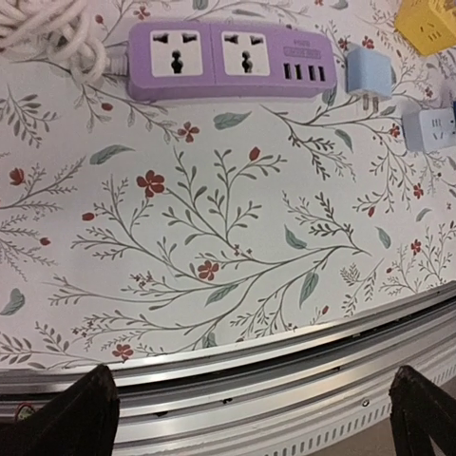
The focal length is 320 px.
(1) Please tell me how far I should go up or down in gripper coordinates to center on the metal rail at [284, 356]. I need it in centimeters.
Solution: down: 14.9
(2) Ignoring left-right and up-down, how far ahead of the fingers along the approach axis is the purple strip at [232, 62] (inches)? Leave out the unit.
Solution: 6.6
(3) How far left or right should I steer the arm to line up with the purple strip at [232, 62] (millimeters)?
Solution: left: 15
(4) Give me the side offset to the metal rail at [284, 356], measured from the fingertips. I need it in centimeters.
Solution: right: 2.9
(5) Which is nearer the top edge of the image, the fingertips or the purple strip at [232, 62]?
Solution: the purple strip at [232, 62]
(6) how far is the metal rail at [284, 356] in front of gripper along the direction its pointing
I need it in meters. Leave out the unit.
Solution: 0.147
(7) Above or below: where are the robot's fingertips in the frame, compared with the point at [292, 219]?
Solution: below
